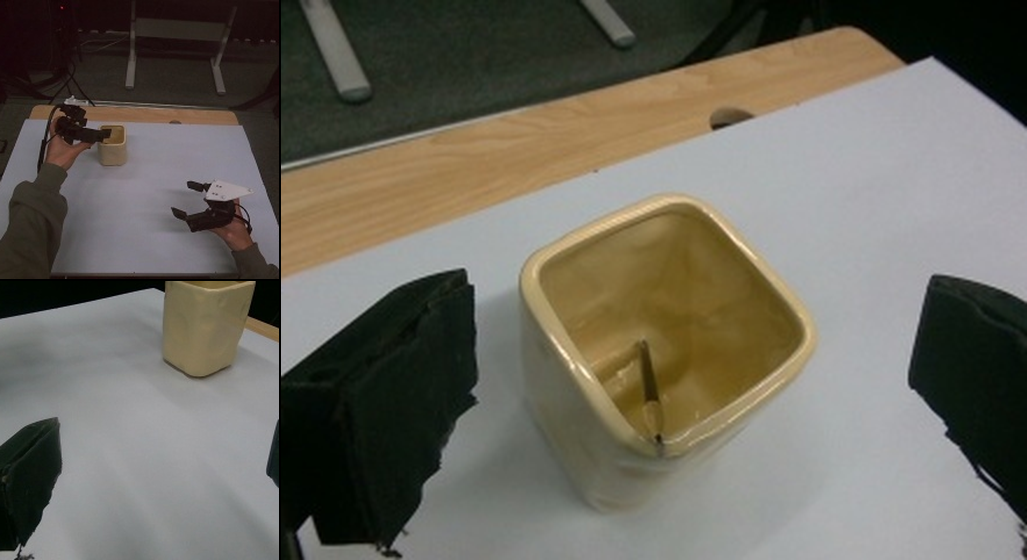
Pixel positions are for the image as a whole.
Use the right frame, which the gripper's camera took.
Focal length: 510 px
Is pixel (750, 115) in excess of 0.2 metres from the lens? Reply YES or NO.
YES
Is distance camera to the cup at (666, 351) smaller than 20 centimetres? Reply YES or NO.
NO
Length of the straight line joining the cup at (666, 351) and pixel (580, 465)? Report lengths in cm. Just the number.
8.7
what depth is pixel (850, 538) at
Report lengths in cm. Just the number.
24.4
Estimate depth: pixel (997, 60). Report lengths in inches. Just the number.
37.1
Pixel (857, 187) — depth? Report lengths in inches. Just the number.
15.2
